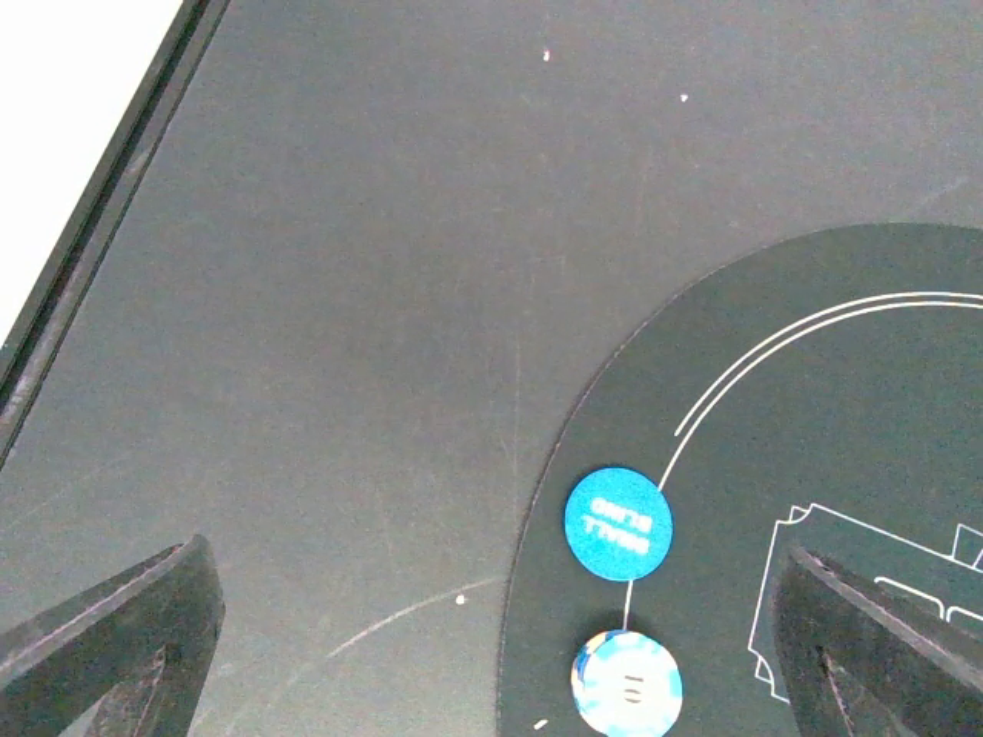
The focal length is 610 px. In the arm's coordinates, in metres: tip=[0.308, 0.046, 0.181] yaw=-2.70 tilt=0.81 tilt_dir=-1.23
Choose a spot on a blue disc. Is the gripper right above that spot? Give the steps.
Blue disc: at (618, 522)
Going straight down, the gripper lands at: (458, 592)
Gap right in the image ≈ 0.068 m
Gap up in the image ≈ 0.030 m
Image right, in the arm's axes = (cos(yaw), sin(yaw)) = (cos(-2.70), sin(-2.70)) = (-0.904, -0.427)
Image up, in the arm's axes = (-sin(yaw), cos(yaw)) = (0.427, -0.904)
Move = gap right × image right + gap up × image up = 0.068 × (-0.904, -0.427) + 0.030 × (0.427, -0.904) = (-0.049, -0.056) m
Target = tip + move = (0.308, 0.046) + (-0.049, -0.056) = (0.259, -0.010) m
Distance to move = √((-0.049)² + (-0.056)²) = 0.074 m
Lined up (within 0.02 m)? 0.074 ≥ 0.02, so no
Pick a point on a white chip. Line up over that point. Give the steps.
White chip: at (627, 684)
Going straight down, the gripper lands at: (458, 592)
Gap right in the image ≈ 0.066 m
Gap up in the image ≈ -0.032 m
Image right, in the arm's axes = (cos(yaw), sin(yaw)) = (cos(-2.70), sin(-2.70)) = (-0.904, -0.427)
Image up, in the arm's axes = (-sin(yaw), cos(yaw)) = (0.427, -0.904)
Move = gap right × image right + gap up × image up = 0.066 × (-0.904, -0.427) + (-0.032) × (0.427, -0.904) = (-0.073, 0.001) m
Target = tip + move = (0.308, 0.046) + (-0.073, 0.001) = (0.235, 0.047) m
Distance to move = √((-0.073)² + 0.001²) = 0.073 m
Lined up already (within 0.02 m)? 0.073 ≥ 0.02, so no
